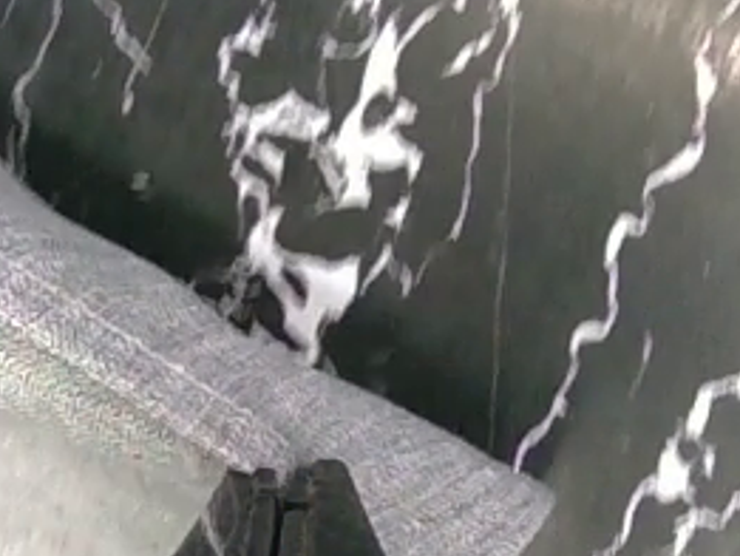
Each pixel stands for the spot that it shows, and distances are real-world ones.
Based on this photo, what's the distance between point x=724, y=316 and point x=197, y=265?

11.8 cm.

Based on this photo, what's the distance between point x=318, y=41 and point x=72, y=534?

13.3 cm.

Based on this photo, what's the distance between point x=134, y=137 and point x=163, y=202?

1.6 cm.

Compute the depth of point x=134, y=137 in camera coordinates.

28.3 cm.

